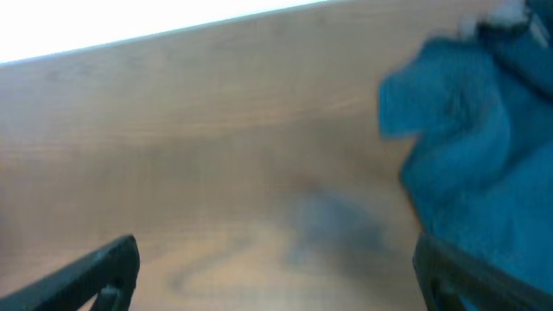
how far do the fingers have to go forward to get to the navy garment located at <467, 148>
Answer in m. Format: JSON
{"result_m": 0.223}

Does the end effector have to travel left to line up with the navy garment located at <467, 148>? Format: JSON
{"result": false}

